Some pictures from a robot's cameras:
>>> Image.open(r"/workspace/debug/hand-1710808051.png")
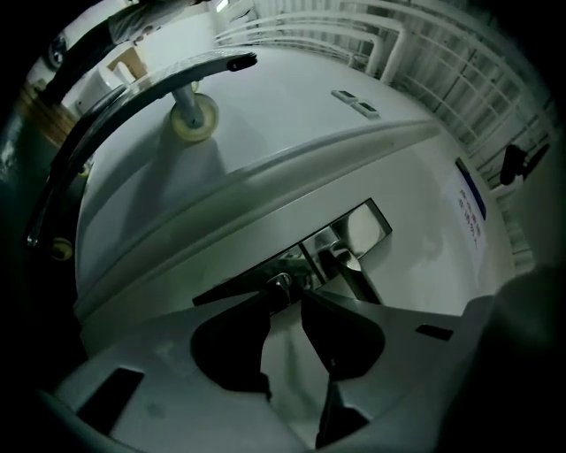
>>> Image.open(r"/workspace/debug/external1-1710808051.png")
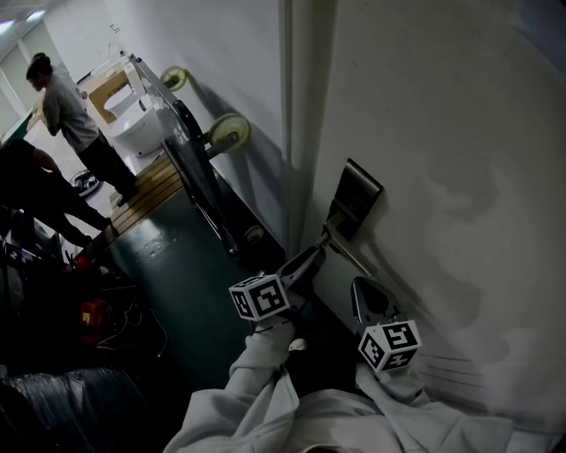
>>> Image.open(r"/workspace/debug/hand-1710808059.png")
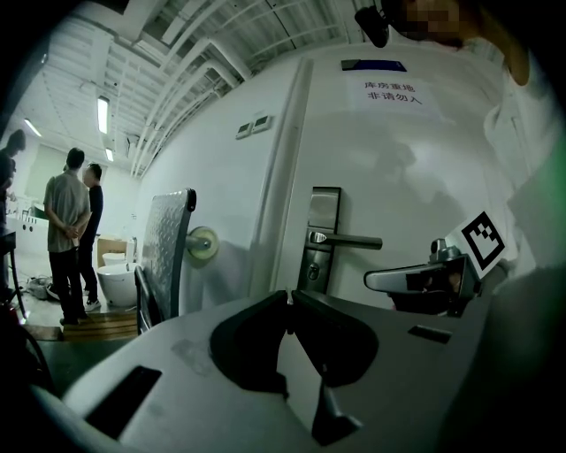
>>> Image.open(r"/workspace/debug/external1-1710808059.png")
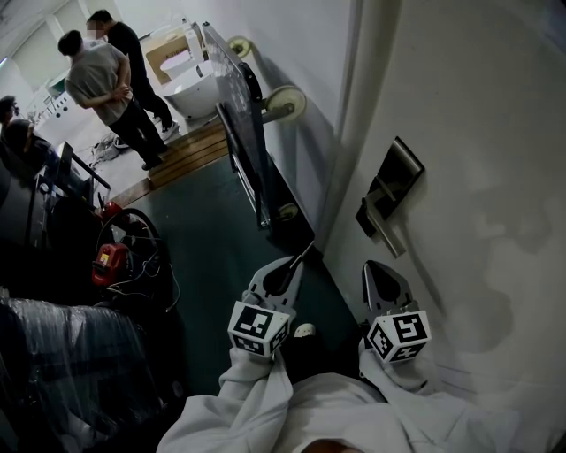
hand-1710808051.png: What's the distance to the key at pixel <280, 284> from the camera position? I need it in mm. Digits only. 157
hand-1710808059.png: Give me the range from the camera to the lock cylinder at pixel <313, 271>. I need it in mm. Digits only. 285
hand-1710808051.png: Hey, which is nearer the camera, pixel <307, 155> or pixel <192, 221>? pixel <192, 221>
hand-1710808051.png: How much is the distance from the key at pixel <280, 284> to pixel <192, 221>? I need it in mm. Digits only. 182
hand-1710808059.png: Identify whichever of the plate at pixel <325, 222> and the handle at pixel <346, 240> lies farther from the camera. plate
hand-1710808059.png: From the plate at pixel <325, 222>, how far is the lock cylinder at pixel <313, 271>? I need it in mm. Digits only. 112
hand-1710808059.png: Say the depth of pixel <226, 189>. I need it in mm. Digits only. 540
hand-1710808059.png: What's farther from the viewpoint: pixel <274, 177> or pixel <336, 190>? pixel <274, 177>
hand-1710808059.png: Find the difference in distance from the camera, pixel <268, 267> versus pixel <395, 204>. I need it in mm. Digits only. 122
